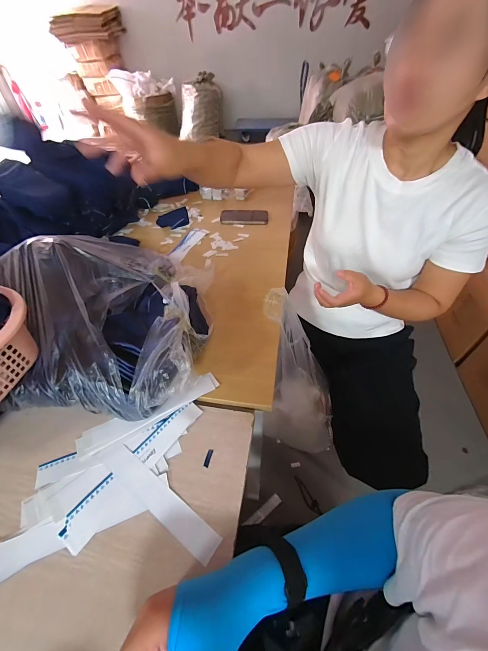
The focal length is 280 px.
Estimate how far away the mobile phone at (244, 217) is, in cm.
87.9
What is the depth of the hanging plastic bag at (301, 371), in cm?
67.4
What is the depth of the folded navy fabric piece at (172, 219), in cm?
85.5
